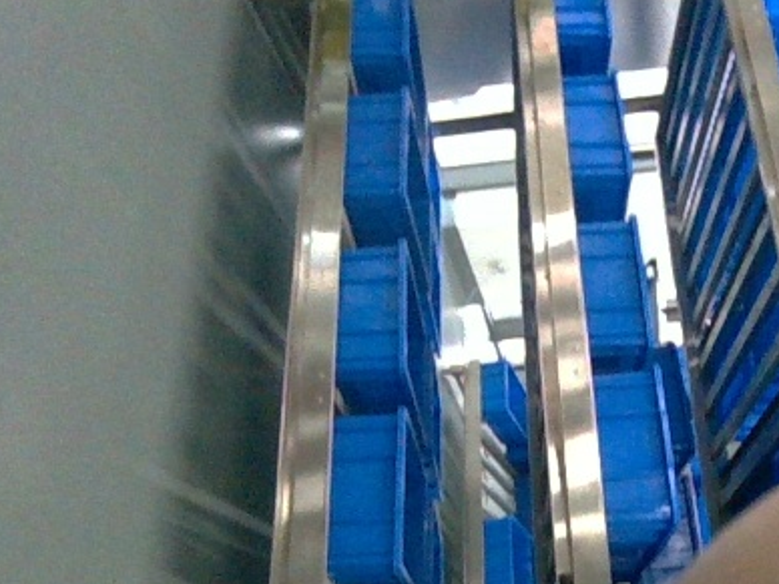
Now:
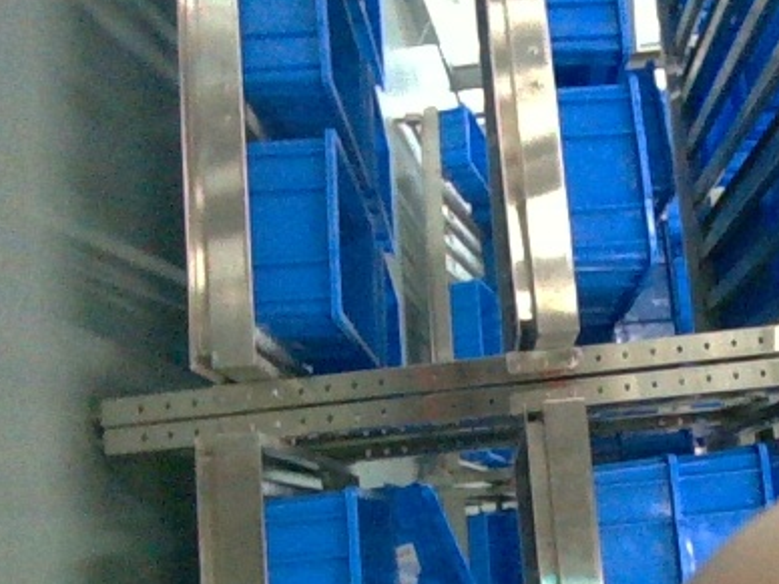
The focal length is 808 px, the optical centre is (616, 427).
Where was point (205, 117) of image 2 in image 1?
[303, 399]
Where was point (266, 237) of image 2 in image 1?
[342, 498]
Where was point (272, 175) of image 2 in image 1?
[351, 445]
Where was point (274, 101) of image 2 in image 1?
[358, 384]
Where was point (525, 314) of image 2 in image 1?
[563, 568]
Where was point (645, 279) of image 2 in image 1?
[669, 535]
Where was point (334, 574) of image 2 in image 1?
out of view
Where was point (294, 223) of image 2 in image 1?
[366, 486]
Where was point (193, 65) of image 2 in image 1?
[297, 358]
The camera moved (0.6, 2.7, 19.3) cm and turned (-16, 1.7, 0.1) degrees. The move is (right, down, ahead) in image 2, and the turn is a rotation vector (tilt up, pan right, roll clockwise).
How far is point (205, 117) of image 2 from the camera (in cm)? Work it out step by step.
Same point in image 1: (303, 399)
Lens distortion: small
Without the rotation = (303, 399) rotated by (16, -1.7, -0.1) degrees = (258, 163)
Shift in x = 258 - 205 = 53 px
Pixels from centre = 258 - 616 = -358 px
Depth = (focal length * move right - pixels from centre * move ahead) / shift = (808 * 0.6 - (-358) * 19.3) / 53 = (484.8 - (-6909.4)) / 53 = 7394.2 / 53 = 139.5 cm
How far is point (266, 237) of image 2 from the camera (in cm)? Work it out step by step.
Same point in image 1: (342, 498)
Lens distortion: small
Without the rotation = (342, 498) rotated by (16, -1.7, -0.1) degrees = (311, 270)
Shift in x = 311 - 266 = 45 px
Pixels from centre = 311 - 616 = -305 px
Depth = (focal length * move right - pixels from centre * move ahead) / shift = (808 * 0.6 - (-305) * 19.3) / 45 = (484.8 - (-5886.5)) / 45 = 6371.3 / 45 = 141.6 cm
